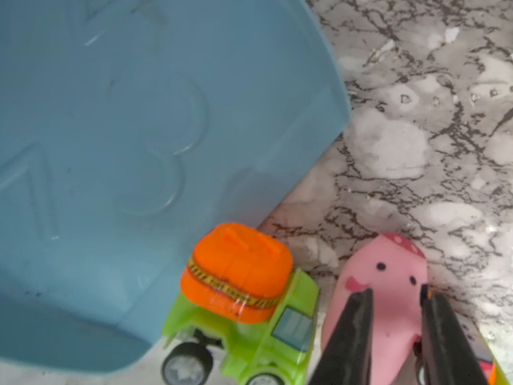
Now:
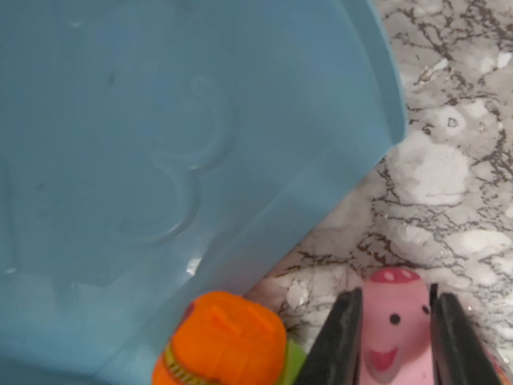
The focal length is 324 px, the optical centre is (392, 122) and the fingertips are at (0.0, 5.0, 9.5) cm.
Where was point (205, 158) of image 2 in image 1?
[187, 142]
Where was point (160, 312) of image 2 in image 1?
[163, 272]
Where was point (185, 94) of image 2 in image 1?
[167, 91]
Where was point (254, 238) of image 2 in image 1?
[233, 210]
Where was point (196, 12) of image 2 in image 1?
[170, 24]
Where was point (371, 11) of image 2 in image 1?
[300, 2]
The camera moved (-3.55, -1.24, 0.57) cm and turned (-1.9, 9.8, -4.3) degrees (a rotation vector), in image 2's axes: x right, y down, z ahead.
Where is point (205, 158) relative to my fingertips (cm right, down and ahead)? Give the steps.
Same point in image 1: (187, 142)
Lens distortion: small
Without the rotation = (187, 142) rotated by (1.9, -9.8, 4.3) degrees = (99, 113)
Shift in x = 99 - 205 = -106 px
Pixels from centre = 99 - 392 = -293 px
Depth = (focal length * move right - pixels from centre * move ahead) / shift = (324 * (-3.55) - (-293) * 0.57) / (-106) = (-1150.2 - (-167.01)) / (-106) = -983.19 / (-106) = 9.3 cm
Right of the camera = (x - centre x) * depth / focal length = (205 - 392) * 9.3 / 324 = -5.4 cm
Down from the camera = (y - centre y) * depth / focal length = (158 - 122) * 9.3 / 324 = 1.0 cm
Offset = (right, down, depth) - fingertips = (-5.4, 1.0, 9.3) - (0.0, 5.0, 9.5) = (-5.4, -4.0, -0.2) cm
Would closing now pinch that exact spot? no
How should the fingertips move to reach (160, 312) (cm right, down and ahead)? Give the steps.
Same point in image 1: (163, 272)
Lens distortion: small
Without the rotation = (163, 272) rotated by (1.9, -9.8, 4.3) degrees = (59, 259)
Shift in x = 59 - 160 = -101 px
Pixels from centre = 59 - 392 = -333 px
Depth = (focal length * move right - pixels from centre * move ahead) / shift = (324 * (-3.55) - (-333) * 0.57) / (-101) = (-1150.2 - (-189.81)) / (-101) = -960.39 / (-101) = 9.5 cm
Right of the camera: about -6.9 cm
Down from the camera: about 5.2 cm
Offset = (right, down, depth) - fingertips = (-6.9, 5.2, 9.5) - (0.0, 5.0, 9.5) = (-6.9, 0.2, 0.0) cm
Would closing now pinch that exact spot? no
